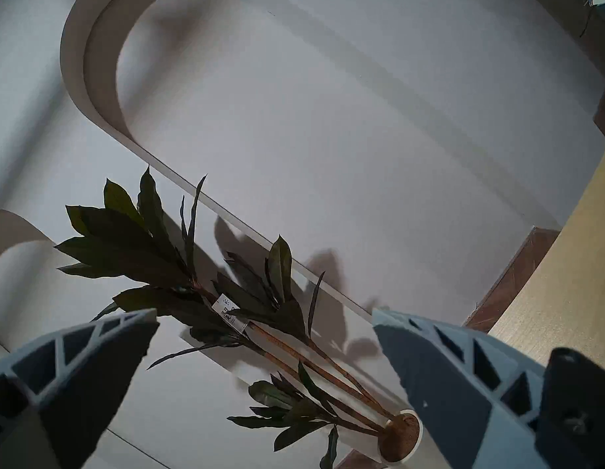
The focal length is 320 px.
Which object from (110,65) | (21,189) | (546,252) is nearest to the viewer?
(21,189)

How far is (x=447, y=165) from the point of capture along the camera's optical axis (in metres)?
1.400

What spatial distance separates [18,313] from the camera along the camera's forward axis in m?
1.326

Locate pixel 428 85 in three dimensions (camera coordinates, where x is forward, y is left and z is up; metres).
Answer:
(1.177, -0.481, 0.559)

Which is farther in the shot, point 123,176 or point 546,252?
point 546,252

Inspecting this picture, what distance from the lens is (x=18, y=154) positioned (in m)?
1.062

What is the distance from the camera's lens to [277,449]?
843 mm

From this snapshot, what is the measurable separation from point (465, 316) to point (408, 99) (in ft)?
3.332

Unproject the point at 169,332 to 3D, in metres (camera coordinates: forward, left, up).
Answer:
(1.357, 0.583, -0.438)

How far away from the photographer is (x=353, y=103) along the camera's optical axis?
4.374 feet

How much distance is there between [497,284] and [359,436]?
2.996 feet

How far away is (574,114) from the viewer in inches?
49.18

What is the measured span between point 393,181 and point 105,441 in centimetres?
185.0

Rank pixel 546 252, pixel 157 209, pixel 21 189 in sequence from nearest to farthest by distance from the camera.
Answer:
pixel 157 209
pixel 21 189
pixel 546 252

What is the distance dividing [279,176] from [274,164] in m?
0.056

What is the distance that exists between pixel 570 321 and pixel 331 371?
1056 mm

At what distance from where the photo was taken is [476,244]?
146.5 cm

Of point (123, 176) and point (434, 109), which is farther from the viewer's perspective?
point (434, 109)

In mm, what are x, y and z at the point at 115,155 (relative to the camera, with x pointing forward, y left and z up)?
(1098, 694, 293)

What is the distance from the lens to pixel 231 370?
1246 mm

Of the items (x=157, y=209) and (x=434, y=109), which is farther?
(x=434, y=109)

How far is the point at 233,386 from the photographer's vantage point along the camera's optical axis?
143.2 cm

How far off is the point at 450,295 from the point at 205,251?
1116 millimetres
